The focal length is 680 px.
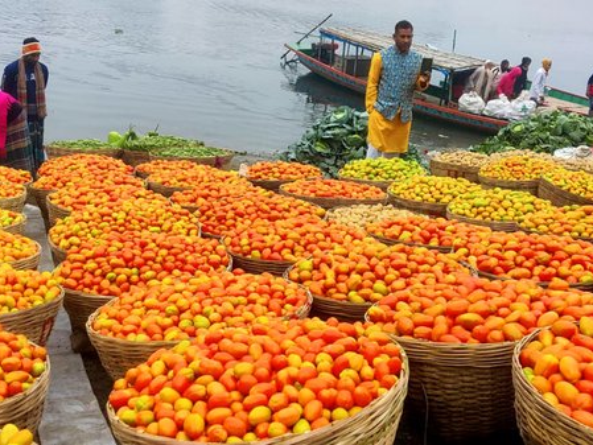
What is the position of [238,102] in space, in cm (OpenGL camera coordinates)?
(-213, 442, -2507)

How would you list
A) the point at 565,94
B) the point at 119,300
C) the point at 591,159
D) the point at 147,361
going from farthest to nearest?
the point at 565,94 → the point at 591,159 → the point at 119,300 → the point at 147,361

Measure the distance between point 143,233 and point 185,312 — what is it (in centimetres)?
139

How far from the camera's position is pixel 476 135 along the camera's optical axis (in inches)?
759

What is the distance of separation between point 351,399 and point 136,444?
73 centimetres

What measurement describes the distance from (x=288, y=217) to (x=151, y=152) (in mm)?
3600

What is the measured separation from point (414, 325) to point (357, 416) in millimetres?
784

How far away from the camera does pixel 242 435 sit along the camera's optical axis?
2.20 m

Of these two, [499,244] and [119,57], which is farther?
[119,57]

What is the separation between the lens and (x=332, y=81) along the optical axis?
24033 millimetres

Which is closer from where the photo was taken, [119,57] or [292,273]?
[292,273]

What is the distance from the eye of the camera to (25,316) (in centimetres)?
333

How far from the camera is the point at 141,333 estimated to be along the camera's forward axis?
305cm

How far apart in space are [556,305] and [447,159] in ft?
17.6

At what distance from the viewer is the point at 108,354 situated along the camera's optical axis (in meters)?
3.11

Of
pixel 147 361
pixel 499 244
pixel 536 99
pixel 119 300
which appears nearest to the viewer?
pixel 147 361

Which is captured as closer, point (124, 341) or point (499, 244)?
point (124, 341)

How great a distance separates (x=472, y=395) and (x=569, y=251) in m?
1.45

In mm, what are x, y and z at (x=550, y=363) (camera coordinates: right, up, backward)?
(900, -501, -2379)

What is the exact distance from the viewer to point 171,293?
3.36 meters

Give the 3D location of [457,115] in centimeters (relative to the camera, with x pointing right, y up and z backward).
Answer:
(452, 300, -1887)

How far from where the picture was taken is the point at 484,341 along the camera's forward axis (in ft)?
9.27

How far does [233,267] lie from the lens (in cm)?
442
